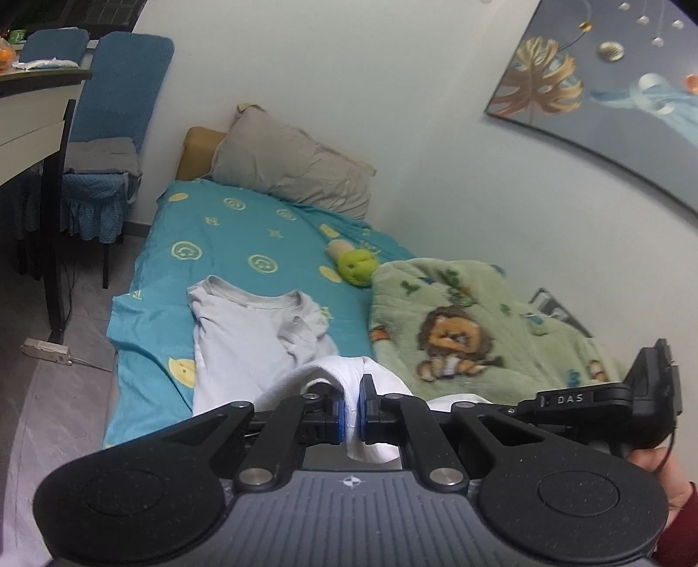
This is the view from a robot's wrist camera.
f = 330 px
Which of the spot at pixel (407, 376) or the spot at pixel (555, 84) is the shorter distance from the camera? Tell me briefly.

The spot at pixel (407, 376), by the look of it.

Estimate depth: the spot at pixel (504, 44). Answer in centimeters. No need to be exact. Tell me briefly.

107 centimeters, roughly.

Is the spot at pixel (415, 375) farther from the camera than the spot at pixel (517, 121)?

No

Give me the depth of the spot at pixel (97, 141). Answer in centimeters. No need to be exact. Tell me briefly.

About 84 centimeters.

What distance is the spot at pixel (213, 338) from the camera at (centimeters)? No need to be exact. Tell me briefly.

Roughly 47 centimeters.

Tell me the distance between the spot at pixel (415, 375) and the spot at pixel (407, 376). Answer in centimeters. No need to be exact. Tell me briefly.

approx 3 centimeters

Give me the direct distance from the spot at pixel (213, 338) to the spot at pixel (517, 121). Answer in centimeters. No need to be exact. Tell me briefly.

Just about 132 centimeters.

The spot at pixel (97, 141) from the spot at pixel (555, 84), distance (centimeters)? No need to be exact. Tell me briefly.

approx 181 centimeters

